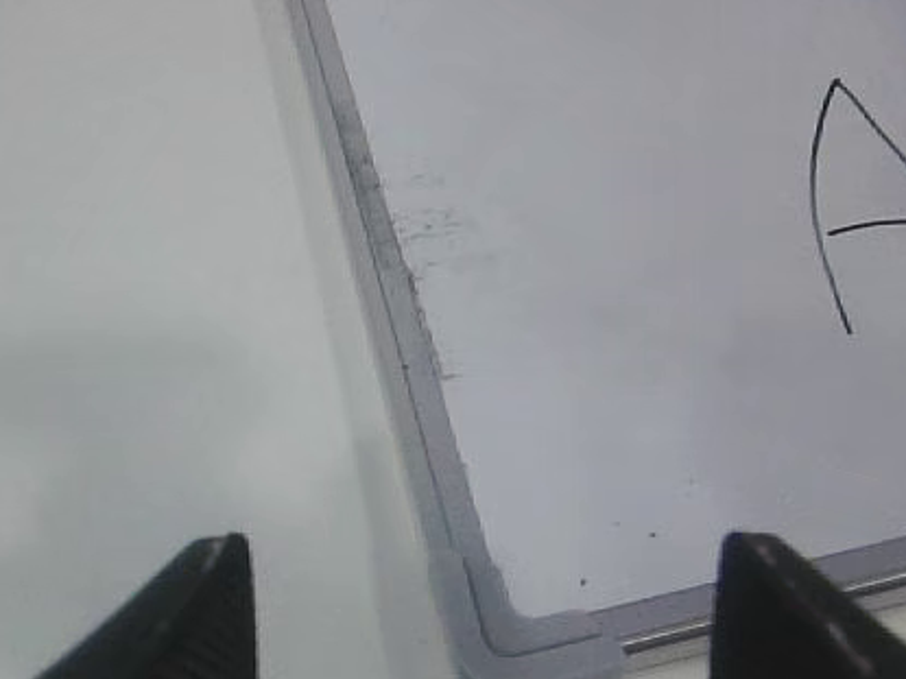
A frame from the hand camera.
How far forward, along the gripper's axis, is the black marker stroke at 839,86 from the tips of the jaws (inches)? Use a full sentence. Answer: Moving straight along its axis, the tool tip reaches the level of the black marker stroke at 839,86 after 14.9 in.
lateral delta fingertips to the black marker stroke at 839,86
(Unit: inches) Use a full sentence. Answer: The off-center distance of the black marker stroke at 839,86 from the gripper centerline is 6.3 in to the right.
